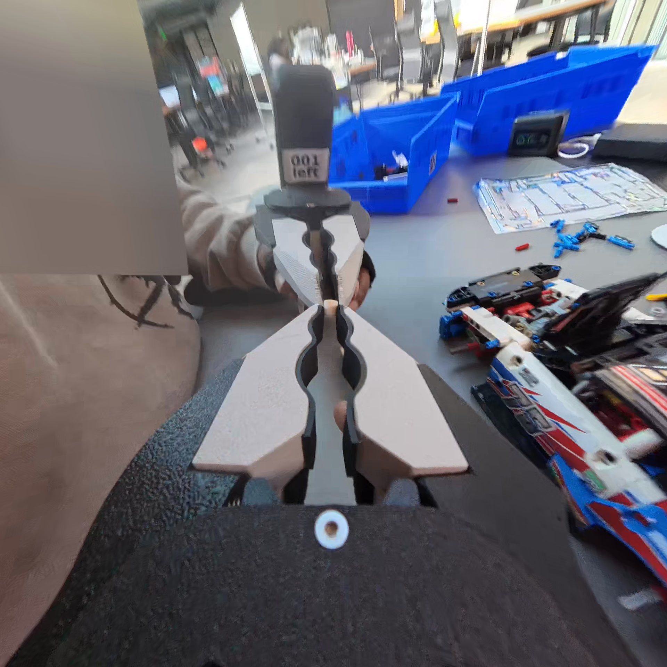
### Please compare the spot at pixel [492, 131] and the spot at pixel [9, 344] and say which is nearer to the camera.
The spot at pixel [9, 344]

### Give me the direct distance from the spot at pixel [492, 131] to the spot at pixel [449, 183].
14.8 centimeters

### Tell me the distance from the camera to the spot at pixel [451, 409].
7.8 centimeters

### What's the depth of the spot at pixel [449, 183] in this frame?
49.8 centimeters

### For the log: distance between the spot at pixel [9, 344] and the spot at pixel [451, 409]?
24.7 centimeters

